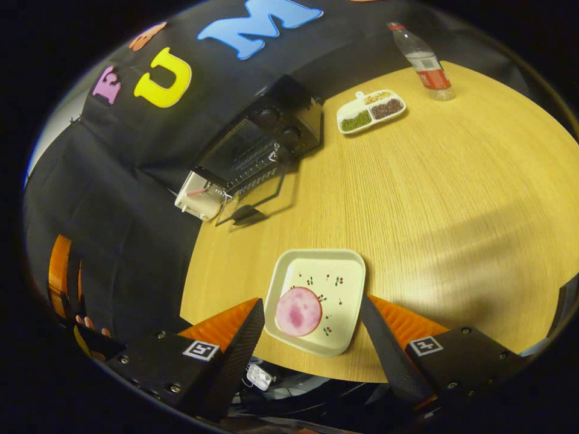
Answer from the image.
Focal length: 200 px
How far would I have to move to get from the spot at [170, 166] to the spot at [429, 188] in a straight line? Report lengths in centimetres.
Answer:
approx. 102.4 cm
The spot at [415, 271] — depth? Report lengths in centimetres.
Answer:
approx. 15.0 cm
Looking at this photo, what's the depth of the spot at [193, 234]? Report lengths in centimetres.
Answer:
approx. 84.9 cm
